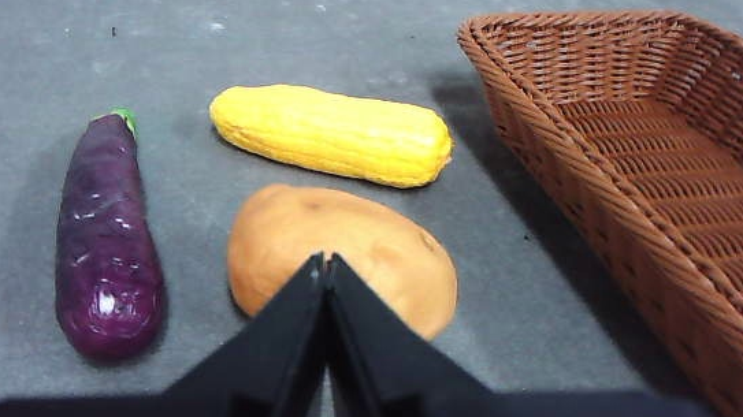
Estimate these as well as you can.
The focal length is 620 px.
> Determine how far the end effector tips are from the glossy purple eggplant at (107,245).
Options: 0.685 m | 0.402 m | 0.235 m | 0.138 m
0.138 m
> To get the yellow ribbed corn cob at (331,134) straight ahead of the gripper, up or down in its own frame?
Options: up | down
down
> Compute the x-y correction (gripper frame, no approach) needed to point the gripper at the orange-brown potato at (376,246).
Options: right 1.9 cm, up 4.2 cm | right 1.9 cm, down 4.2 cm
right 1.9 cm, down 4.2 cm
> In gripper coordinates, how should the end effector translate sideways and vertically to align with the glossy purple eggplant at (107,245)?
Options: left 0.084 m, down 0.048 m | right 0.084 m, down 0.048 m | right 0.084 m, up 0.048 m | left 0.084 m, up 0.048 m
left 0.084 m, down 0.048 m
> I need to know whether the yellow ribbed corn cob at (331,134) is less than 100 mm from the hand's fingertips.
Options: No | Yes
No
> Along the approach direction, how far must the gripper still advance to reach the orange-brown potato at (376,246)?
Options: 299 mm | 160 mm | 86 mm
86 mm
